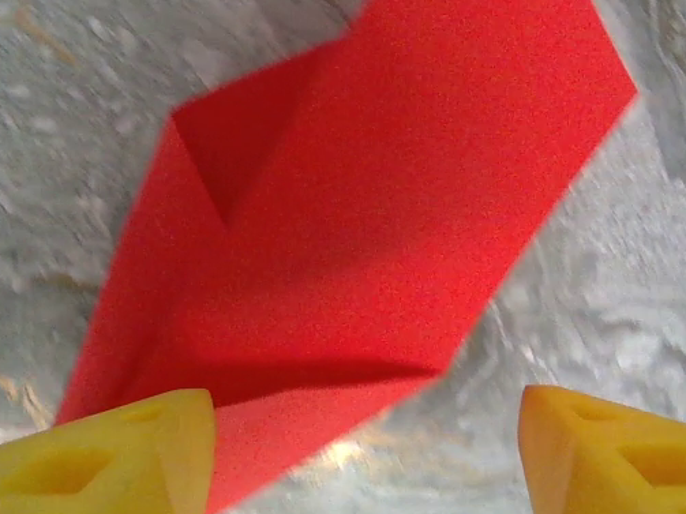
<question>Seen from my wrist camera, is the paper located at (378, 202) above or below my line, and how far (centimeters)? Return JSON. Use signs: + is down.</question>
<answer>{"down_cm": -1.7}</answer>
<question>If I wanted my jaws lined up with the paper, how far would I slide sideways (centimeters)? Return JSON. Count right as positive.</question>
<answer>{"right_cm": 0.3}</answer>
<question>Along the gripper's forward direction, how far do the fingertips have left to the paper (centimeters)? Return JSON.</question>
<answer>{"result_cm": 5.3}</answer>
